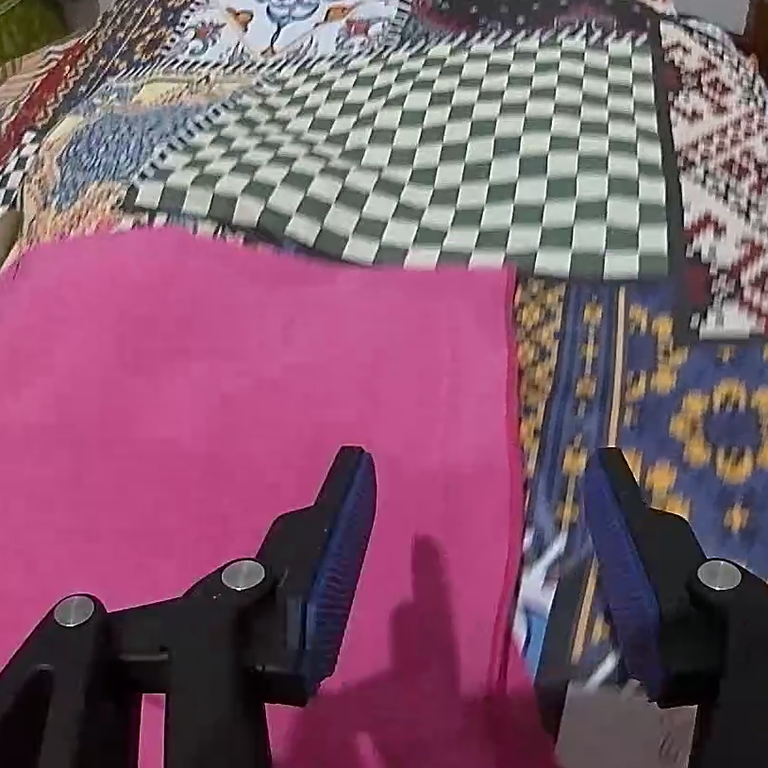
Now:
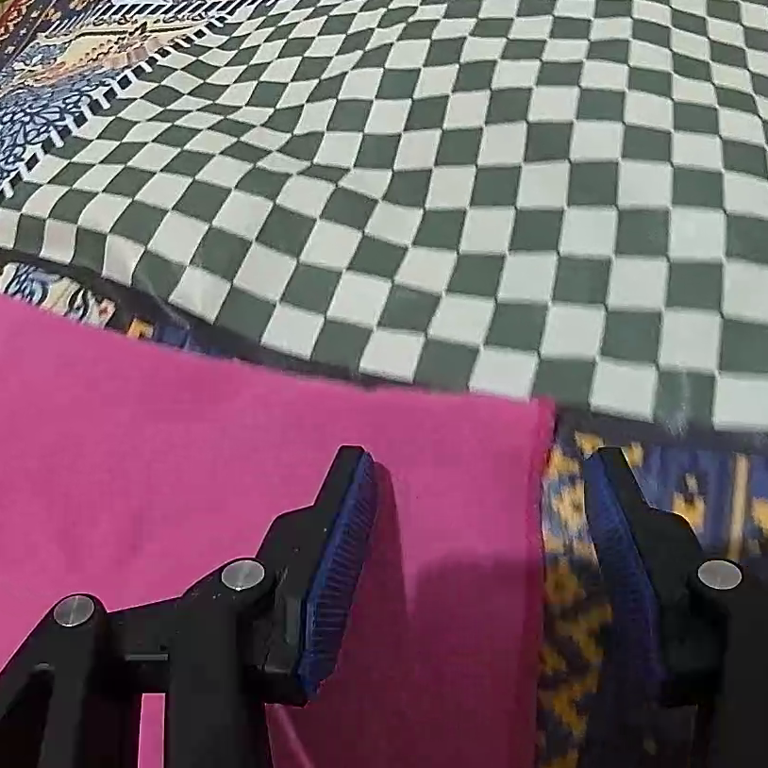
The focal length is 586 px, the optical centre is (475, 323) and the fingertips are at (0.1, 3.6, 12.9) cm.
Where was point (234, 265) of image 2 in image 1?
[322, 216]
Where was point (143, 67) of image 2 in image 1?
[227, 104]
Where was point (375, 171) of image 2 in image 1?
[401, 168]
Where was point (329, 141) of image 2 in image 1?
[370, 152]
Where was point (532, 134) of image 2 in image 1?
[497, 143]
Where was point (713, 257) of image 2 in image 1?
[602, 197]
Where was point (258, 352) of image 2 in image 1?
[343, 259]
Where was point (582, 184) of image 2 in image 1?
[527, 167]
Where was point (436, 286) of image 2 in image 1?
[444, 225]
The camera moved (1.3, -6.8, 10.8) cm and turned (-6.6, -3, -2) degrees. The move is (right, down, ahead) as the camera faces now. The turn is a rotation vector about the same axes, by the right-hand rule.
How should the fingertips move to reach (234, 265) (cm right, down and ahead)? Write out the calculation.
Match in image 1: (322, 216)
Lens distortion: significant, but it mostly cancels in the depth
With the camera's turn undone = (322, 216) rotated by (6.6, 3, 2) degrees = (356, 141)
Shift in y = 141 - 265 = -124 px
Pixels from centre = 141 - 323 = -182 px
Depth = (focal length * move down - pixels from centre * move ahead) / shift = (586 * (-6.8) - (-182) * 10.8) / (-124) = (-3984.8 - (-1965.6)) / (-124) = -2019.2 / (-124) = 16.3 cm
Right of the camera: about -7.1 cm
Down from the camera: about -1.7 cm
Offset = (right, down, depth) - fingertips = (-7.1, -1.7, 16.3) - (0.1, 3.6, 12.9) = (-7.2, -5.3, 3.4) cm
If I closed now, would that point be between the fingertips? no
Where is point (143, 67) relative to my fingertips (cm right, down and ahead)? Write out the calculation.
Match in image 1: (227, 104)
Lens distortion: too large to triangulate
Depth by eye: about 21.5 cm
Right of the camera: about -15.0 cm
Down from the camera: about -11.6 cm
Offset = (right, down, depth) - fingertips = (-15.0, -11.6, 21.5) - (0.1, 3.6, 12.9) = (-15.1, -15.2, 8.6) cm
If I closed now, would that point be between the fingertips? no
